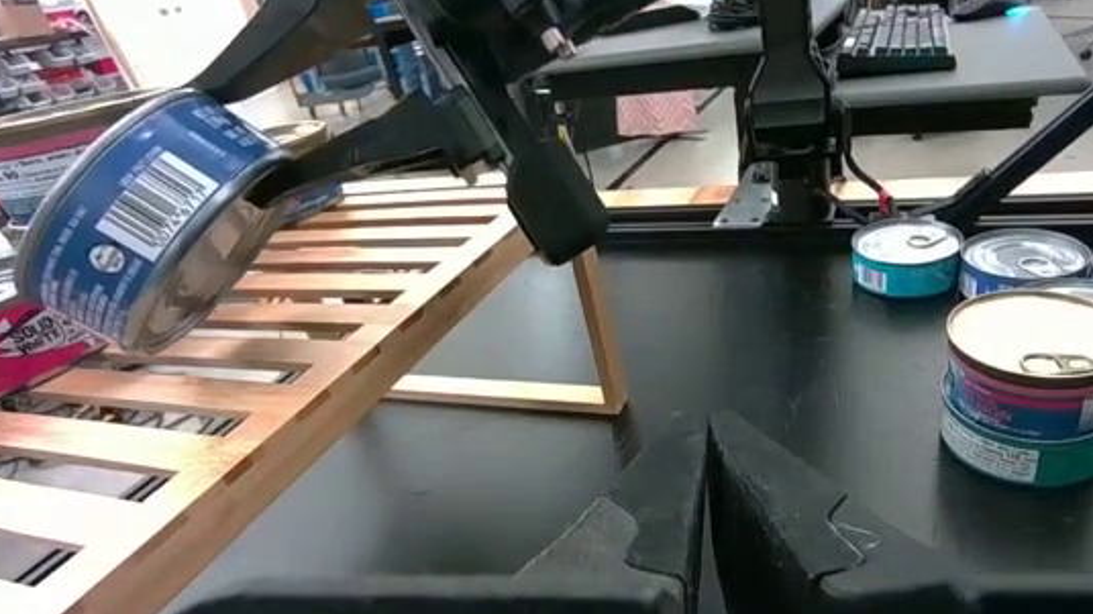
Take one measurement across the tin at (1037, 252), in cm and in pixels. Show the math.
Real size ≈ 9.2 cm
Endpoints: (960, 268), (1082, 244)
Size in the image = √((1082 - 960)² + (268 - 244)²) = 124 px
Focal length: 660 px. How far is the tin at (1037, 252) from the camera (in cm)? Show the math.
Distance = focal length · real size / size in the image = 660 · 9.2 / 124 = 49.0 cm
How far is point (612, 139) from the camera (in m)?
3.954
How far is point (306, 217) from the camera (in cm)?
37.8
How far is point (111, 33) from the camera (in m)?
4.508
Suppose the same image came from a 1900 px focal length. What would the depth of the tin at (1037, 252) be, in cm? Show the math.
Distance = focal length · real size / size in the image = 1900 · 9.2 / 124 = 141.0 cm
